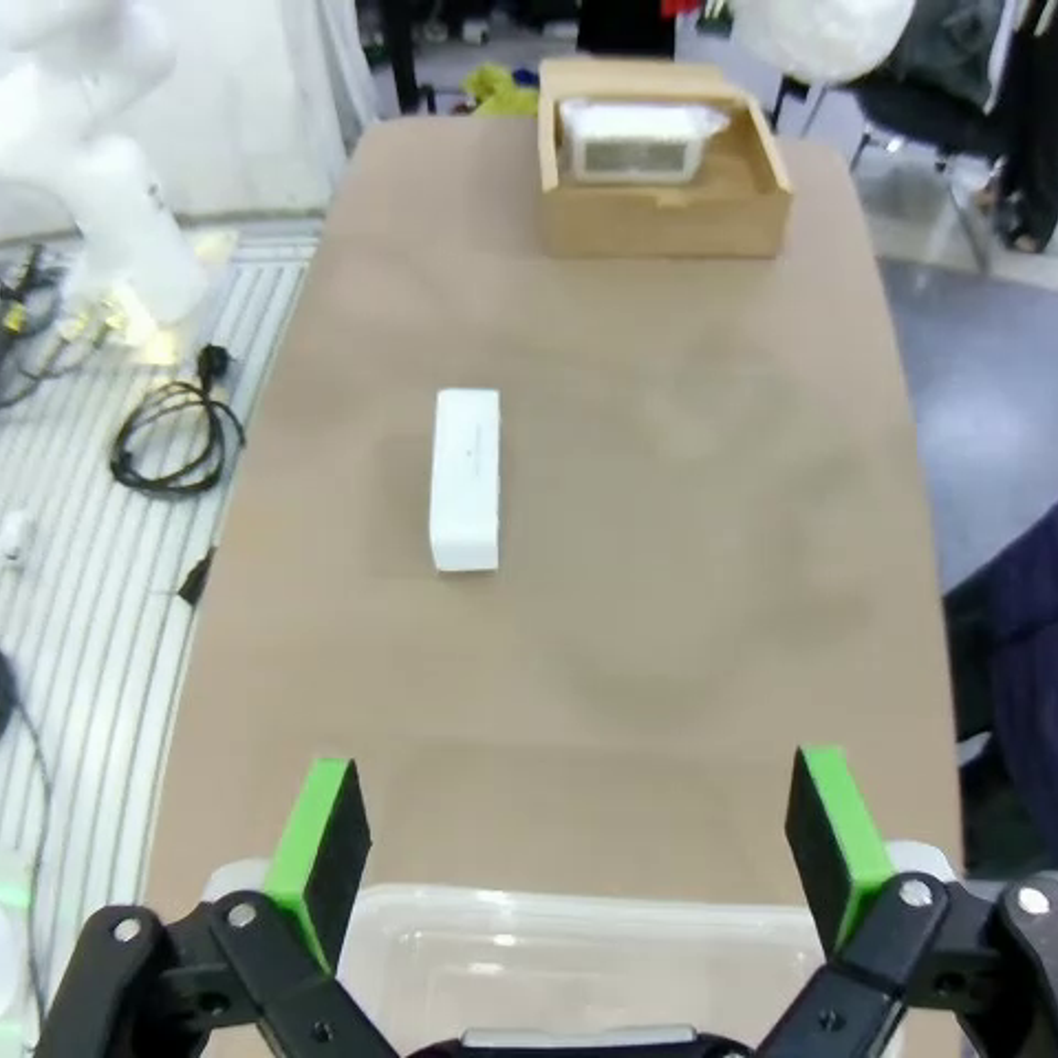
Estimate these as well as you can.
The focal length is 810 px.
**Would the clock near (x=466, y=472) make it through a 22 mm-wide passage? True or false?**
False.

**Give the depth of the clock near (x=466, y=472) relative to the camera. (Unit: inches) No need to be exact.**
23 in.

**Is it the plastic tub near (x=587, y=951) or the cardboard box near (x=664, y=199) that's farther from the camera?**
The cardboard box.

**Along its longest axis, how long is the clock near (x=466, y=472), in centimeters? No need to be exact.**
14 cm.

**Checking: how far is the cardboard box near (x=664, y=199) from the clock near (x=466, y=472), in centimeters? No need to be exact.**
35 cm.

